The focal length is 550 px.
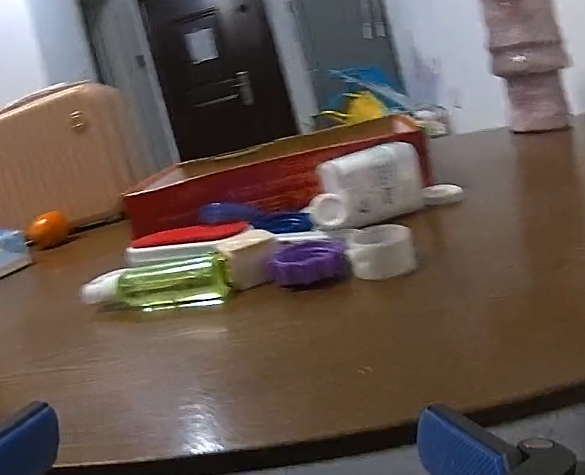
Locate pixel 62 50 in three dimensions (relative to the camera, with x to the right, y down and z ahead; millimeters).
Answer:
(-1426, -1213, 3161)

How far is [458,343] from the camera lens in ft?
0.87

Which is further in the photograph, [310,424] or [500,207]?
[500,207]

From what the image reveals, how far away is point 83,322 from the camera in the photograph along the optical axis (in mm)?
427

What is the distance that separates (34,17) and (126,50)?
166.7 cm

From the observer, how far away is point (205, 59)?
4.94 meters

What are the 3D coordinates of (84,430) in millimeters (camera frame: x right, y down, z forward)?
(-107, 100, 260)

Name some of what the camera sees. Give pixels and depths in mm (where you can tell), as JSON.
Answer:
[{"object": "red-and-white case", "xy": [188, 247]}, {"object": "green clear bottle", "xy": [176, 285]}, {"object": "purple ring", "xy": [307, 262]}, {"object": "brown table", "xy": [312, 350], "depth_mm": 297}, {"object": "red box", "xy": [277, 175], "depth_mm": 557}, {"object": "white tape roll", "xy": [381, 250], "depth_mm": 368}]

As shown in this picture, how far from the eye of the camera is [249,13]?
4828 mm

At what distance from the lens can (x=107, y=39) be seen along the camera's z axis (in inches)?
160.74

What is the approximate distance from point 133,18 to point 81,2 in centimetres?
113.0

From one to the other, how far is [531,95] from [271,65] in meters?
4.41

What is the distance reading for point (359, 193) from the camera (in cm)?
48.5

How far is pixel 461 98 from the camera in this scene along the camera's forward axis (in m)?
2.04

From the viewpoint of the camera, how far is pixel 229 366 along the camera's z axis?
0.30 metres

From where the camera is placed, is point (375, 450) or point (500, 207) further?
point (500, 207)

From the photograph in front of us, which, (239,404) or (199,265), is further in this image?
(199,265)

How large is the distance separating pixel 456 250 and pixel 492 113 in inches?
58.79
